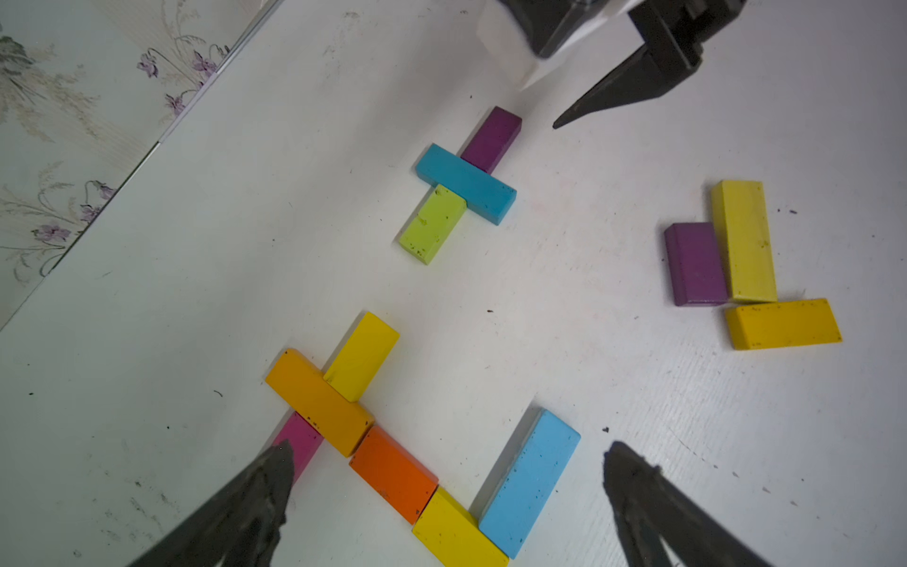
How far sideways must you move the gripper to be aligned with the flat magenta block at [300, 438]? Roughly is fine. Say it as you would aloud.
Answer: left: one hundred eleven millimetres
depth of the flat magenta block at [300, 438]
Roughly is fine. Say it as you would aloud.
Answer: two hundred forty millimetres
